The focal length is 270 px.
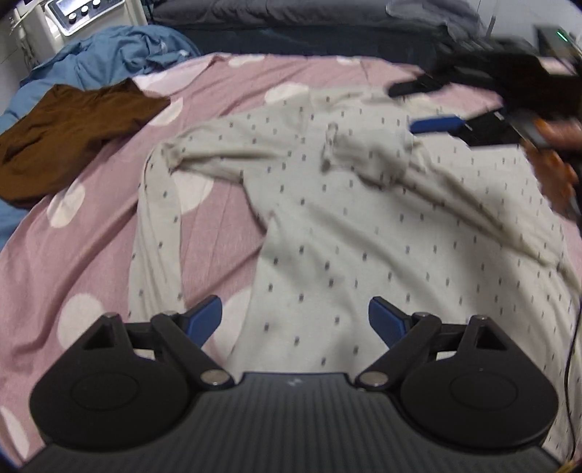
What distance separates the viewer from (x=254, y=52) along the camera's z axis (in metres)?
0.889

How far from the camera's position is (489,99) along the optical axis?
1.285ft

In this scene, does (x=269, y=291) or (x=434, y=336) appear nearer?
(x=434, y=336)

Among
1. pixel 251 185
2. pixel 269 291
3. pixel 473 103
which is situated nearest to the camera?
pixel 269 291

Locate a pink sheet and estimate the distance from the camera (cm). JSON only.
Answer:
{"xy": [91, 255], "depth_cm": 23.8}

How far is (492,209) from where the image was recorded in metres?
0.269

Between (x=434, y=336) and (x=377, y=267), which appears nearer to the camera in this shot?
(x=434, y=336)

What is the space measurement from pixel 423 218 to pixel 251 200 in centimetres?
18.6

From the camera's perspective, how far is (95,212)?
10.51 inches

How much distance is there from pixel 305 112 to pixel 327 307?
10.02 inches

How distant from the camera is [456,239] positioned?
0.256 metres

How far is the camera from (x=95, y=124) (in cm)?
30.8

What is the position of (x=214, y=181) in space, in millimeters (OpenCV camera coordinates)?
(-88, -57, 289)

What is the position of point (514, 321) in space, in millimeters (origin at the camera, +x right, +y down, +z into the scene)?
(245, 99, 209)

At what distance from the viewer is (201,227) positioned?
26.3 cm

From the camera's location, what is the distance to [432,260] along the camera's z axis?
0.802ft

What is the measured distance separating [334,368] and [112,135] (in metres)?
0.393

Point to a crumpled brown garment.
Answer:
(69, 131)

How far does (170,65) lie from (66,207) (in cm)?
36.2
